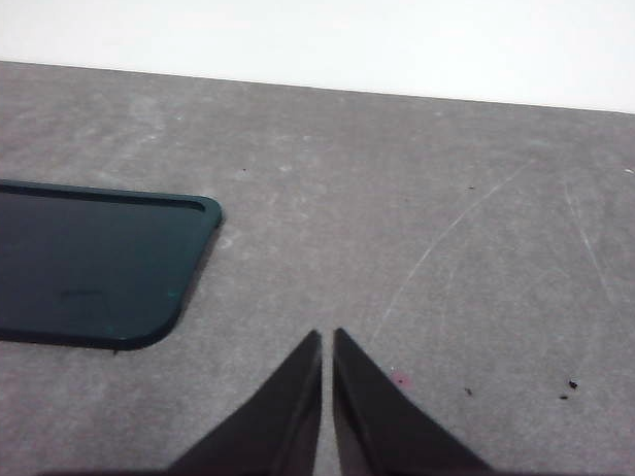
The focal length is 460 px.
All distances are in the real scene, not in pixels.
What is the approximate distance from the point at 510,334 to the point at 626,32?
0.55m

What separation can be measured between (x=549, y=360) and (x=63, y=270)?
31.0 cm

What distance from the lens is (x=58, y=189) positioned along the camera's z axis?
389mm

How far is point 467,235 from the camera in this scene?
0.38 metres

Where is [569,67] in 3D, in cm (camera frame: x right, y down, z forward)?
(35.0, -23.7, 64.1)

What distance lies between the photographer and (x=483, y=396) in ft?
0.82

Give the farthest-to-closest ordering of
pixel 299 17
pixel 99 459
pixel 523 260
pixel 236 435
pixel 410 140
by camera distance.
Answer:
1. pixel 299 17
2. pixel 410 140
3. pixel 523 260
4. pixel 99 459
5. pixel 236 435

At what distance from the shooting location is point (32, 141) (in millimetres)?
472

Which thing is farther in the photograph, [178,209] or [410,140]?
[410,140]

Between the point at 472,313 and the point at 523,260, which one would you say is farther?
the point at 523,260

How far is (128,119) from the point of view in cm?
53.8

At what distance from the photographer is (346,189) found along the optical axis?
43.6cm

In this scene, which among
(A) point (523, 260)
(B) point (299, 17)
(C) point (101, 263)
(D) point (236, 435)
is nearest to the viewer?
(D) point (236, 435)

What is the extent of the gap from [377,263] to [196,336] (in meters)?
0.14

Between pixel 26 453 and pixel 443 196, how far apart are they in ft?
1.19

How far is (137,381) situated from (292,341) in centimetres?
8.5

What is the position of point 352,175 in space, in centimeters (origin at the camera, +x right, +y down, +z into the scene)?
(3.4, -6.2, 45.9)

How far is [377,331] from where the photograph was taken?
28.6cm

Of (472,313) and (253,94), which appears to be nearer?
(472,313)

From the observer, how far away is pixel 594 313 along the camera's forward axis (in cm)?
31.2

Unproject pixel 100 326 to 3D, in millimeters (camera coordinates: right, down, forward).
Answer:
(-124, 51, 271)

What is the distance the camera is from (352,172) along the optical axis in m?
0.46

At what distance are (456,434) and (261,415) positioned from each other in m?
0.18
